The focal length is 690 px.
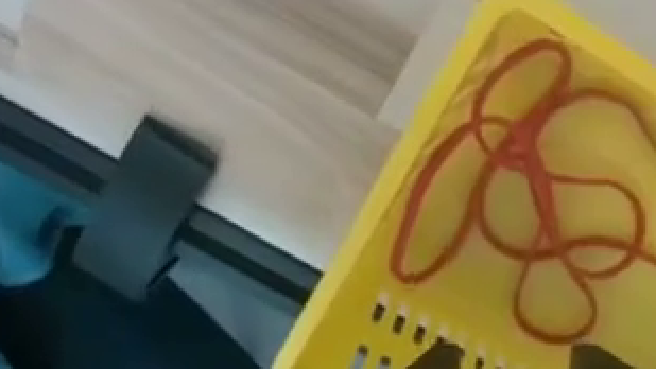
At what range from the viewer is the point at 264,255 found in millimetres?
230

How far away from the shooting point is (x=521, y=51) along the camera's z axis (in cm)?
18.1

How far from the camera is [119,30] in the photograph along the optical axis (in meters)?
0.215

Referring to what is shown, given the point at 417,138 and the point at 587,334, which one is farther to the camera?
the point at 587,334

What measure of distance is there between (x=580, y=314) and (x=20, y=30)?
0.188 metres

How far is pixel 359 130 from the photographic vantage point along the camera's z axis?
0.678 ft

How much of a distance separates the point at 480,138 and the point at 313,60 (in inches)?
2.06

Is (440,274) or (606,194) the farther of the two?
(440,274)

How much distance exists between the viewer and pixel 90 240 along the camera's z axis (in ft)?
0.771

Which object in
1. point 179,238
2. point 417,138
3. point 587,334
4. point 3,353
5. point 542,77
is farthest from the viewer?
point 3,353

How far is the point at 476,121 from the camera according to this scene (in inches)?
7.50

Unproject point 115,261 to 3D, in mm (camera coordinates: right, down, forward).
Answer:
(-67, 26, 236)

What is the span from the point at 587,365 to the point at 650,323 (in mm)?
131

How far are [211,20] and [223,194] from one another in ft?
0.172

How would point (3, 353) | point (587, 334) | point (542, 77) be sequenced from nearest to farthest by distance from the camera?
point (542, 77)
point (587, 334)
point (3, 353)

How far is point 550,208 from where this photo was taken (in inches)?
7.74

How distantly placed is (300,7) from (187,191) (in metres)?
0.065

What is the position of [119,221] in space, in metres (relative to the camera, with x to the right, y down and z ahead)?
(-0.063, 0.012, 0.229)

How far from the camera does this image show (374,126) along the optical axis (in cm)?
20.5

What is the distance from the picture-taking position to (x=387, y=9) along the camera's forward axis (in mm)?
192

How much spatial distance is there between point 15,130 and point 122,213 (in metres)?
0.042

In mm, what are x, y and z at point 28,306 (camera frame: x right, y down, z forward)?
(-241, 102, 608)

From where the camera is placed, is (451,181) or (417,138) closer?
(417,138)
